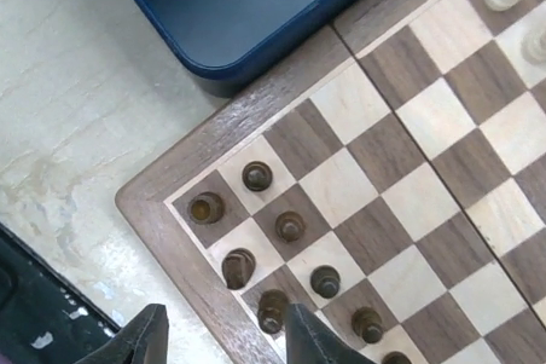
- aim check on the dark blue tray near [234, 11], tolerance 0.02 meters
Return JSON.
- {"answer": true}
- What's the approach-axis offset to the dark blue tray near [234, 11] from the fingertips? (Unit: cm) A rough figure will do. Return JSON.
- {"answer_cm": 20}
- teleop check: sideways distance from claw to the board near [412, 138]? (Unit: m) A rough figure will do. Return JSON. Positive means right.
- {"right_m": 0.09}
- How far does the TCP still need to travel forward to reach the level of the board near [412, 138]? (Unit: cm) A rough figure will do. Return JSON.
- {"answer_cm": 13}
